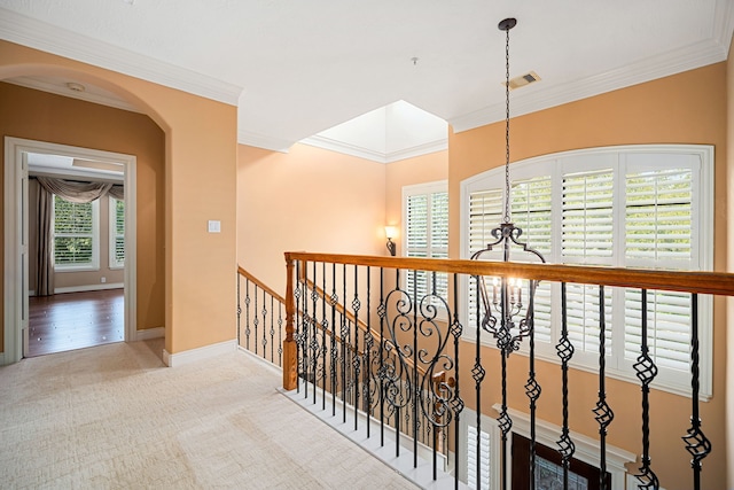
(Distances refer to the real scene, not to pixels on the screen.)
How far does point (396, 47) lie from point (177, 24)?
5.25 ft

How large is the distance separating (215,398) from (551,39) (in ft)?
12.0

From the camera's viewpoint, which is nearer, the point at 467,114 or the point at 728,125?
the point at 728,125

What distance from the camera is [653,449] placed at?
2854 millimetres

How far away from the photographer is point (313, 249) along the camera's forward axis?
537cm

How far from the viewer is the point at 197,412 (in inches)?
87.7

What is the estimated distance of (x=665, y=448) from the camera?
279 cm

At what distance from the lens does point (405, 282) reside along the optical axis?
20.0 ft

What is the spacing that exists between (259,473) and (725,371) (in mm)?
3358

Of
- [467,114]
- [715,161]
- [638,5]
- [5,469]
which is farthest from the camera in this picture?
[467,114]

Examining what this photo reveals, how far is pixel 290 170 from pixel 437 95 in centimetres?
251

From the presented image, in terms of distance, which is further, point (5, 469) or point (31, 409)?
point (31, 409)

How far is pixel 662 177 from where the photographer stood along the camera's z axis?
2.85 meters

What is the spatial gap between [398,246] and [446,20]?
4.18 m

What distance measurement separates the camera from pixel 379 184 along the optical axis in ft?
20.8

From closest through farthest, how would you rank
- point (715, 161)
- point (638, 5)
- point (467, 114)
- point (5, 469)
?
point (5, 469)
point (638, 5)
point (715, 161)
point (467, 114)

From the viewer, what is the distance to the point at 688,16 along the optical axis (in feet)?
7.59

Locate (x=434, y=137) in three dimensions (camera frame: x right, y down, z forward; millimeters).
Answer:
(1120, -1799, 5625)

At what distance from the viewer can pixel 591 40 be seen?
8.52ft

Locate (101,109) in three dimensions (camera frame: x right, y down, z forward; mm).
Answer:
(-2783, -1418, 3533)

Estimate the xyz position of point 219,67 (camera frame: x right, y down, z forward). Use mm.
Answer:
(-1288, -1554, 2947)

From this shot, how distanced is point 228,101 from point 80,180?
6.66 m

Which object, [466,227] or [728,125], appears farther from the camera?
[466,227]
